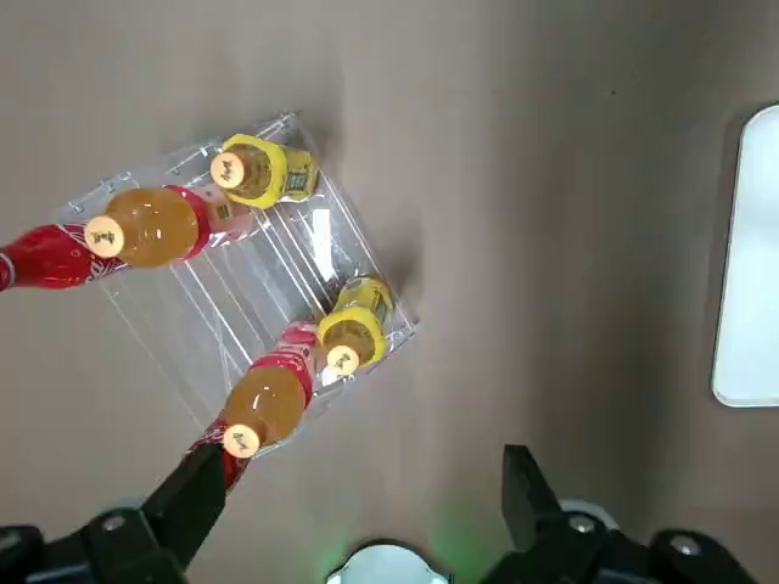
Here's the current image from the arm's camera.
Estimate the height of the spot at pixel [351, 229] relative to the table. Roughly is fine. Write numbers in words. zero millimetres
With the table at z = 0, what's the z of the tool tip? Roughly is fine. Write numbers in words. four hundred sixty-six millimetres
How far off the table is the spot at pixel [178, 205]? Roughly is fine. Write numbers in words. two hundred twenty-nine millimetres
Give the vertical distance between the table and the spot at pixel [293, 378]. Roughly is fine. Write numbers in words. two hundred eighteen millimetres
